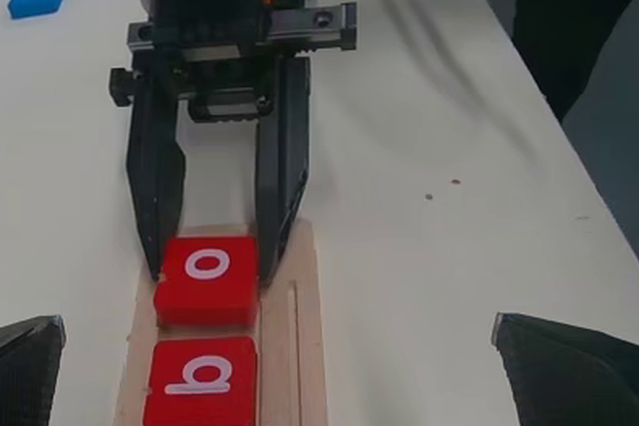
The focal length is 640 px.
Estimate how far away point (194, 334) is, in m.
0.210
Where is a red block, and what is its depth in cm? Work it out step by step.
Location: (201, 400)
Opposite edges: (149, 390), (254, 390)
Size in the image = 254 - 149 = 105 px
True size ~ 3.2 cm
Distance from the camera = focal length * true size / size in the image = 640 * 3.2 / 105 = 19.5 cm
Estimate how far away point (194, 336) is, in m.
0.210
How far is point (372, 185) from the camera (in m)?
0.255
